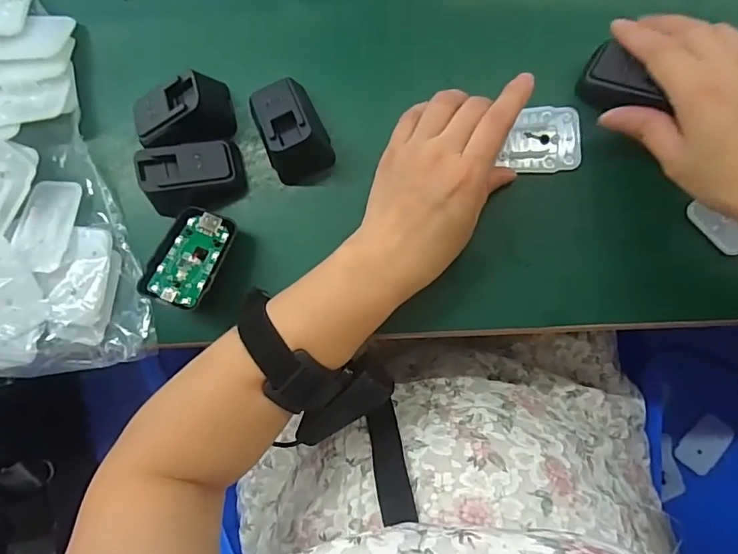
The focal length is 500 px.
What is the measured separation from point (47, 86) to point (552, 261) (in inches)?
14.87

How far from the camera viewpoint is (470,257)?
335 millimetres

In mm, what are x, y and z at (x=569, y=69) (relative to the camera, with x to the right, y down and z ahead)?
(139, -145, 345)

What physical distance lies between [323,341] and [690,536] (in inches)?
22.07

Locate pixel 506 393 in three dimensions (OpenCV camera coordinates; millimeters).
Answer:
(112, 95, 405)

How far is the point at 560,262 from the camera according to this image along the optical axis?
1.101ft

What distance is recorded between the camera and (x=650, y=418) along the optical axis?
47.8 cm

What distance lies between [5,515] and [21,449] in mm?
62

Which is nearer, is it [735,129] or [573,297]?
[735,129]

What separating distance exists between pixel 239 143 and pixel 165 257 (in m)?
0.100

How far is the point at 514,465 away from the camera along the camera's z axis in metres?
0.336

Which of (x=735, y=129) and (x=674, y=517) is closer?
(x=735, y=129)

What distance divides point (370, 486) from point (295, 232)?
0.183 m

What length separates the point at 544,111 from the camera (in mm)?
340

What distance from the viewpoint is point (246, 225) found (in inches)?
13.95

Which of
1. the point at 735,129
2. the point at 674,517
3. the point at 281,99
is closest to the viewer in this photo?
the point at 735,129

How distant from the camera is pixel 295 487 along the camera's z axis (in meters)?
0.400

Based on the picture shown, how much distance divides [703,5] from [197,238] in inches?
14.93

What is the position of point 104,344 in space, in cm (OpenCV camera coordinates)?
(-18.5, 4.7, 34.7)

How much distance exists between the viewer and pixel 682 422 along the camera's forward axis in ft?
1.978

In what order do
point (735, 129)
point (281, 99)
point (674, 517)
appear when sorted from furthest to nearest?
point (674, 517) > point (281, 99) > point (735, 129)

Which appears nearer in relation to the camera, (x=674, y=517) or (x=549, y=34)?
(x=549, y=34)

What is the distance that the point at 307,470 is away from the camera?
1.294ft
